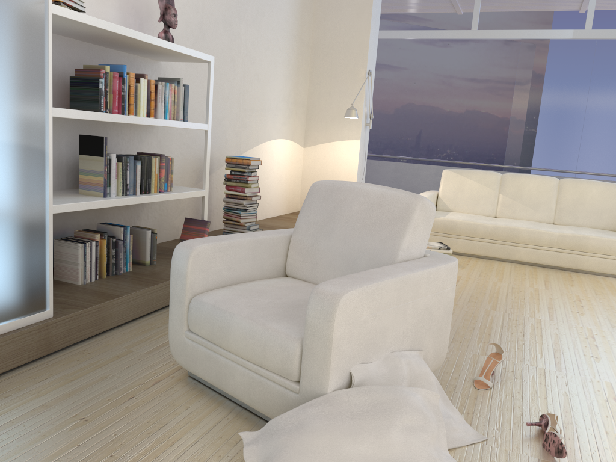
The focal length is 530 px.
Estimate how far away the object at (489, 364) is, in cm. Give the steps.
Edge pixels: (496, 343), (481, 389)
True size ≈ 22.5 cm
Size in the image = √((496 - 481)² + (389 - 343)²) = 48 px
Distance = focal length × true size / size in the image = 530 × 22.5 / 48 = 248.4 cm
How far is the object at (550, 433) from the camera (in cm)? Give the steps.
Edge pixels: (547, 413), (559, 458)
True size ≈ 17.1 cm
Size in the image = √((559 - 547)² + (458 - 413)²) = 47 px
Distance = focal length × true size / size in the image = 530 × 17.1 / 47 = 192.8 cm
